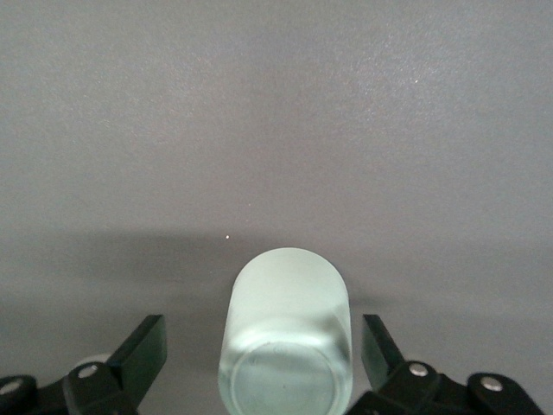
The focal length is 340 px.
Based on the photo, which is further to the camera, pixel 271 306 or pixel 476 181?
pixel 476 181

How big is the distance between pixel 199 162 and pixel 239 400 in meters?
0.135

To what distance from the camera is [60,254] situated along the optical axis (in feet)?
0.729

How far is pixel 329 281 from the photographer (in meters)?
0.190

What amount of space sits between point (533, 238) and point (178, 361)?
0.245 metres

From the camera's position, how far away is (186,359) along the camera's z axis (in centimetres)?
22.7

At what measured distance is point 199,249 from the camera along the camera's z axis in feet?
0.713

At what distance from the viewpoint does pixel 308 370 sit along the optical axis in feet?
0.429

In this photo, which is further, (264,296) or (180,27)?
(180,27)

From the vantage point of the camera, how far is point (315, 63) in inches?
7.87

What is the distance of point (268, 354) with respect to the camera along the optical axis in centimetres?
13.2

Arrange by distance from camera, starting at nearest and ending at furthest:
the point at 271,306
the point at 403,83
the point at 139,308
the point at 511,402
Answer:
1. the point at 511,402
2. the point at 271,306
3. the point at 403,83
4. the point at 139,308

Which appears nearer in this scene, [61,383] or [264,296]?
[61,383]

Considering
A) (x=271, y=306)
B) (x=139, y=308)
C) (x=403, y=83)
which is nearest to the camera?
(x=271, y=306)

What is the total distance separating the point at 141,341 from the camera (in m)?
0.126

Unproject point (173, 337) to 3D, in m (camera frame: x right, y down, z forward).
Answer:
(-0.072, 0.087, 0.226)

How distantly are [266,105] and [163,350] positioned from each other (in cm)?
14.5

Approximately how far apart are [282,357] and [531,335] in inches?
7.25

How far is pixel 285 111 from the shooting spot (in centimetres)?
20.4

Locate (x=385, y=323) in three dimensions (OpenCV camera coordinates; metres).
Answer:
(0.070, 0.075, 0.218)

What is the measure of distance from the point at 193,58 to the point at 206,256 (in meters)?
0.124

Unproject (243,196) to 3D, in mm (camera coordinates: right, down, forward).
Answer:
(-23, -8, 212)

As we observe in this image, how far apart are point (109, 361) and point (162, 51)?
174mm
